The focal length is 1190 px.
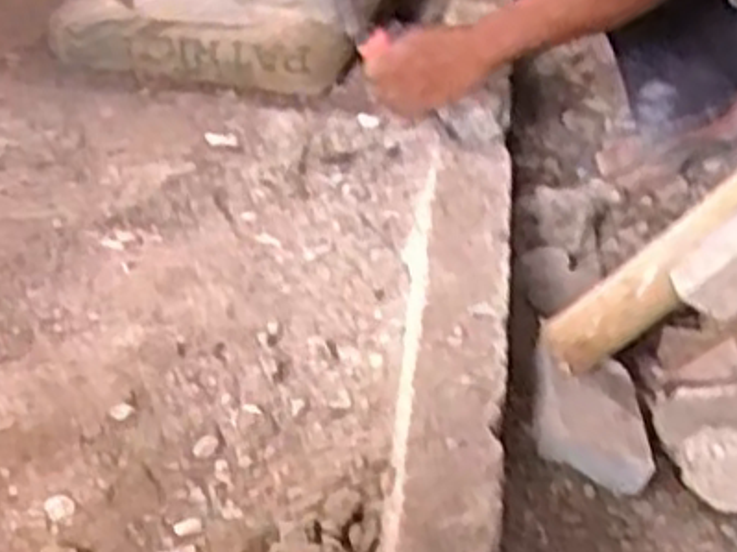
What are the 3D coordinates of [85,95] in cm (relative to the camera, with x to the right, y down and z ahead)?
(-37.7, -24.0, 159.3)

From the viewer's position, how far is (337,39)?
1642mm

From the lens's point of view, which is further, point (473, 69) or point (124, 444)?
point (473, 69)

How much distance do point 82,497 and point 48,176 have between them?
0.542 meters

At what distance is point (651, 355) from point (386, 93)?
45.2cm

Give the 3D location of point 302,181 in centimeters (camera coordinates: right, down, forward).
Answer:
(-8.2, -11.3, 145.5)

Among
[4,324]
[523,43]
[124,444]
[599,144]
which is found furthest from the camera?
[599,144]

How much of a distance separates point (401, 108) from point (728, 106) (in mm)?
488

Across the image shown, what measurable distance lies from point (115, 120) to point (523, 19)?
21.55 inches

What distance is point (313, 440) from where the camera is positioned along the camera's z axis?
3.491ft

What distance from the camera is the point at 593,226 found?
147.5 centimetres

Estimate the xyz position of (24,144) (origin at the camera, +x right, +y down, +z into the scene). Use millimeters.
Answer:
(-444, -169, 1535)

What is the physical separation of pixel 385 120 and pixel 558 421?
1.819 feet

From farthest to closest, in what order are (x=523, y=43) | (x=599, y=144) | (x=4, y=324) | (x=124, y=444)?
(x=599, y=144)
(x=523, y=43)
(x=4, y=324)
(x=124, y=444)

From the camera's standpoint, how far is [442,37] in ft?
4.750

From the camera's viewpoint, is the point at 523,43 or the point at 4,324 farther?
the point at 523,43

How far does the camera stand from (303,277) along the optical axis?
1.287 metres

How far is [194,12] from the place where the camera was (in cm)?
164.8

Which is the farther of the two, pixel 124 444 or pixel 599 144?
pixel 599 144

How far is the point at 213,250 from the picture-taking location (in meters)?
1.328

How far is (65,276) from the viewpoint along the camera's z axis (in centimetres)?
124.9

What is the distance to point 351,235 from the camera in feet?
4.467

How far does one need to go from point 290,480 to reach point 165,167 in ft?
1.935
